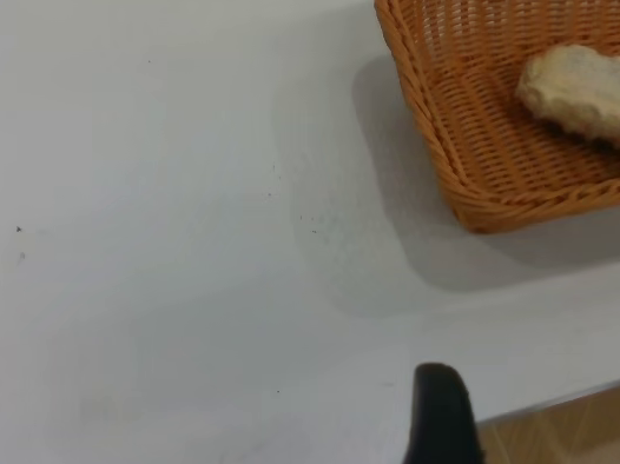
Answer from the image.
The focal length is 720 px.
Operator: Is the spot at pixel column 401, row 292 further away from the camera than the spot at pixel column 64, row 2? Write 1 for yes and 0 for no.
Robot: 0
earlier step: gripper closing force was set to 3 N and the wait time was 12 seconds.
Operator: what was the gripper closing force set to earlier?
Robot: 3 N
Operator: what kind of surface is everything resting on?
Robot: a white, slightly marked tabletop
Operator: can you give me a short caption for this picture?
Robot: a woven basket with a pale, lumpy item inside sits on a scuffed white surface.
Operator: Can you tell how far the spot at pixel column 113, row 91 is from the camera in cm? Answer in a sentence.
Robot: The depth at the spot at pixel column 113, row 91 is 54 cm.
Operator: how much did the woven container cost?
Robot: can't tell from the photo
